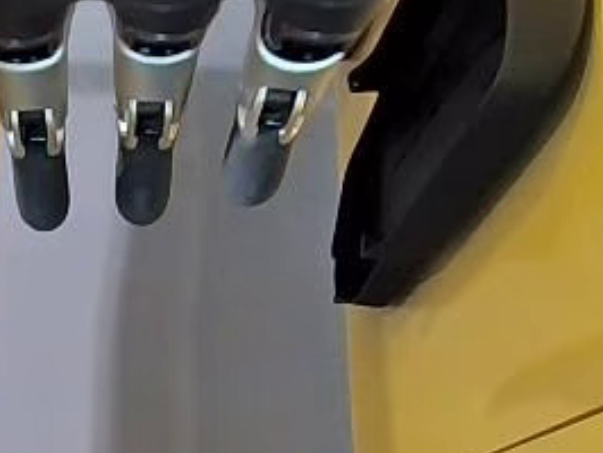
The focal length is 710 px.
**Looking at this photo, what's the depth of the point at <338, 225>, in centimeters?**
Roughly 50.1 centimeters

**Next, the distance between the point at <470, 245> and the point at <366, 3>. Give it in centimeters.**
Roughly 31.1 centimeters

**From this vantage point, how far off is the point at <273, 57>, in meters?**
Roughly 0.134 meters

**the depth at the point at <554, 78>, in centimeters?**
Roughly 32.7 centimeters

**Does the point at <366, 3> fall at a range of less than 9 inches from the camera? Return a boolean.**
True

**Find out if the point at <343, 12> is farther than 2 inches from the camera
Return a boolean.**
True

